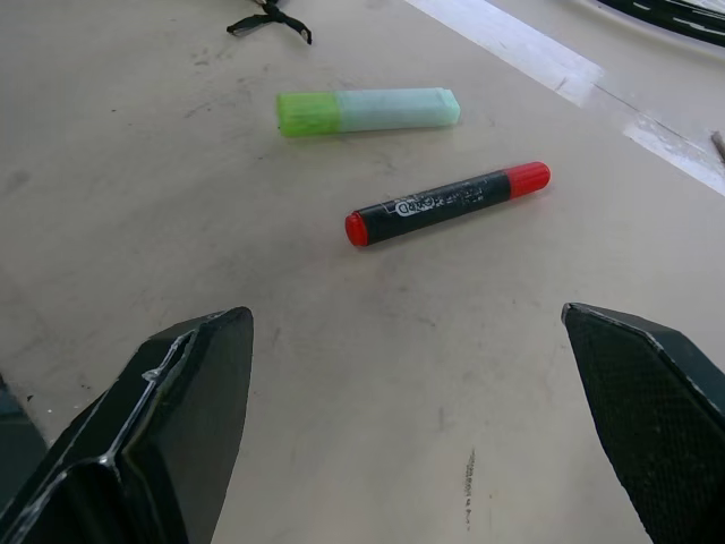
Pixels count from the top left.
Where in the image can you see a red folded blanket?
Not in frame

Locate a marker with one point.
448,203

